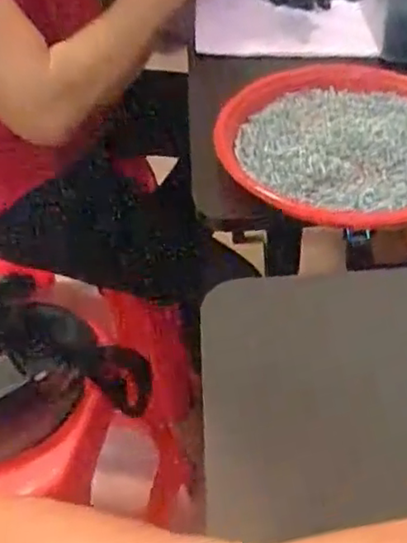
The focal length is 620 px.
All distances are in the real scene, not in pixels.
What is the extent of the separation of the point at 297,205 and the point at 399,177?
0.10 m

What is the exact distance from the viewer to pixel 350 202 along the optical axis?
512 millimetres

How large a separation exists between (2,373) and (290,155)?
40.7 centimetres

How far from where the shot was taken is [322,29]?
767mm

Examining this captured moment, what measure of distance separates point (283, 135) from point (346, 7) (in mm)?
328

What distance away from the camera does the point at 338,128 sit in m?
0.59

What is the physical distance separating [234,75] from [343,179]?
0.20 meters

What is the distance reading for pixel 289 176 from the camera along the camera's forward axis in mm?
547

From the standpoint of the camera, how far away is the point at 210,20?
0.83m

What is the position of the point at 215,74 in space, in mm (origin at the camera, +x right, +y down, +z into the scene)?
(16, -206, 663)

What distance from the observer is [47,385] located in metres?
0.75

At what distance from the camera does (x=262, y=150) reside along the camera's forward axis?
0.58 metres

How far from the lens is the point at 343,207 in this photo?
511 mm

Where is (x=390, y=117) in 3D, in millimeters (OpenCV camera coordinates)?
(186, -152, 595)

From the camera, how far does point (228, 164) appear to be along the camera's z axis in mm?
528

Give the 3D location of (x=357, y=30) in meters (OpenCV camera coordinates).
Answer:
(0.192, -0.298, 0.750)
